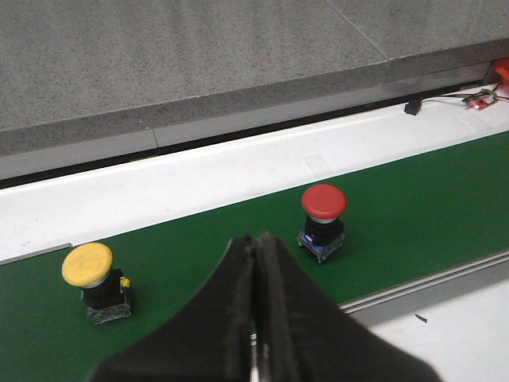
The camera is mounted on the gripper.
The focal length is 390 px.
the large red button seen at (x=324, y=200) breadth: 38mm
